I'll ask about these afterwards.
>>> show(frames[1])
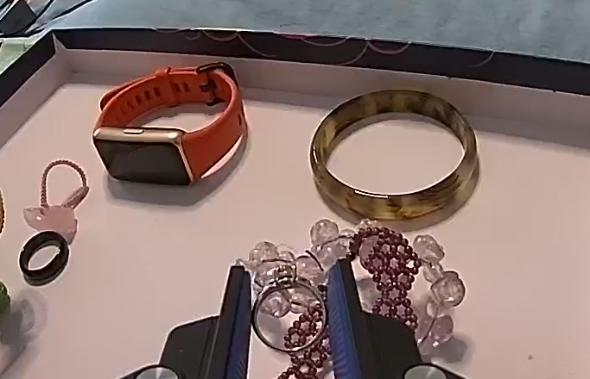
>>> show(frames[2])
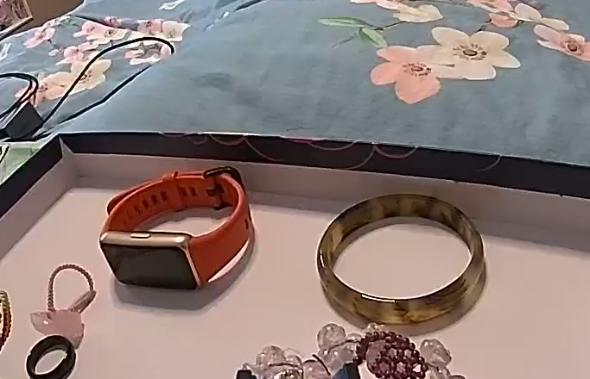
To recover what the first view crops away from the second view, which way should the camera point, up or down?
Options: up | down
up
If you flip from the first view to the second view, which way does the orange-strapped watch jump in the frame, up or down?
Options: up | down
down
